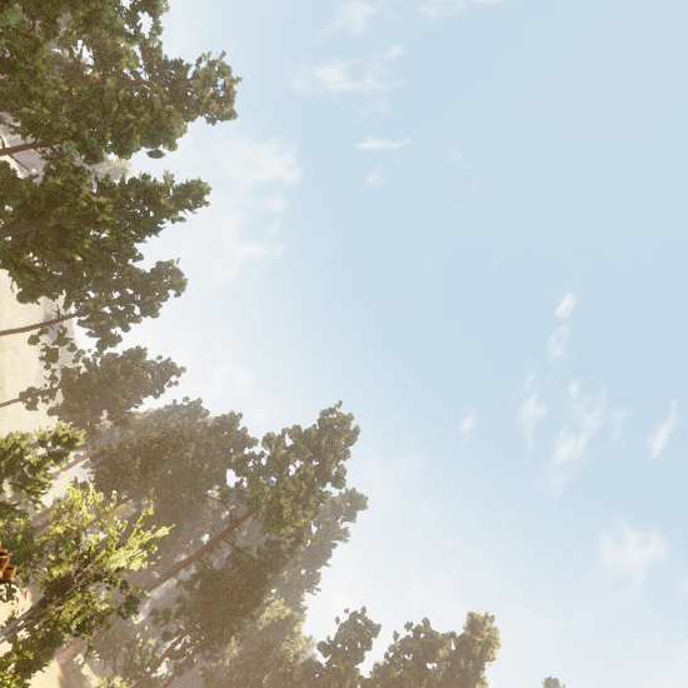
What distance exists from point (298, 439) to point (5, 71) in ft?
180

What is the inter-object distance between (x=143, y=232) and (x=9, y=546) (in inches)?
1210

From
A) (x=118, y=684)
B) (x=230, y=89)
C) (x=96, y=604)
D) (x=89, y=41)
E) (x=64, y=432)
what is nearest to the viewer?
(x=96, y=604)

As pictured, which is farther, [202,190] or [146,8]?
[202,190]

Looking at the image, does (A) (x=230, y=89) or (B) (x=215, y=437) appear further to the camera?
(B) (x=215, y=437)

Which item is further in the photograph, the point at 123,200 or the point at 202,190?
the point at 202,190

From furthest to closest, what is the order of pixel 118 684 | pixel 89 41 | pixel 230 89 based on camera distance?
1. pixel 230 89
2. pixel 118 684
3. pixel 89 41

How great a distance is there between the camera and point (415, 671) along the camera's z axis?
63.2m

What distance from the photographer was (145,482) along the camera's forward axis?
53.0 m

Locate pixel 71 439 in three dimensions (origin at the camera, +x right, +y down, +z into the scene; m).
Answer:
(-23.41, 8.23, 32.64)

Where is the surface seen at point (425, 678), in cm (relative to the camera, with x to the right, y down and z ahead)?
(1277, 5348, 6263)

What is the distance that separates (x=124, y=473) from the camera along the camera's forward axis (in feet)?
165

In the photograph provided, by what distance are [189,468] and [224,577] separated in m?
17.3

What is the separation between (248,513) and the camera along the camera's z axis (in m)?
62.4

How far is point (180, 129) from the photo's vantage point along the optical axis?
42.6m

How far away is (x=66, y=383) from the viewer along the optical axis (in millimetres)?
54328

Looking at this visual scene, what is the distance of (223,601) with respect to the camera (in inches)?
2170

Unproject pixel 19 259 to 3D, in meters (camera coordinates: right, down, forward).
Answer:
(-29.19, -7.51, 34.49)

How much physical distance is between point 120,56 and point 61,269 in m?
21.1

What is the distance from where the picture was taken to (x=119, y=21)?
35.5m

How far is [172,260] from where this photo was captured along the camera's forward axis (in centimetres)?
5437

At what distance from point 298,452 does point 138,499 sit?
93.9 ft

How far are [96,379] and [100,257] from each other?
64.2 ft
